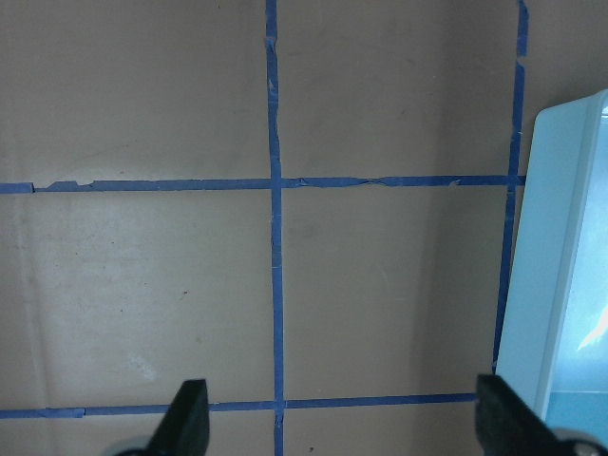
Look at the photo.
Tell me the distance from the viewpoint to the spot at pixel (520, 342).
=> 0.432 meters
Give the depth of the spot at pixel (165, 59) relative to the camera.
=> 0.404 meters
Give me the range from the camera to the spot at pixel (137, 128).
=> 0.414 meters
